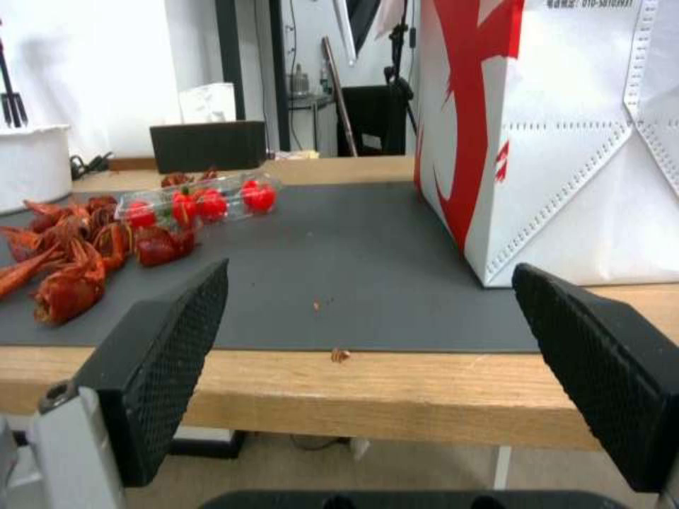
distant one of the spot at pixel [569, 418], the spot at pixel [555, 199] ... spot at pixel [555, 199]
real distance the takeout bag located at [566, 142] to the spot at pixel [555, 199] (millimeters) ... 31
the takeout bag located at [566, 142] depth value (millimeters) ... 241
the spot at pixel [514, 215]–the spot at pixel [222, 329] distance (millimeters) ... 229
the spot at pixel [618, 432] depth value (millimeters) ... 77
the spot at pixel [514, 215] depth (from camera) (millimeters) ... 258
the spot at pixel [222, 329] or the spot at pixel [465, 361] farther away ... spot at pixel [222, 329]
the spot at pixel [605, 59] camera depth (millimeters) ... 227
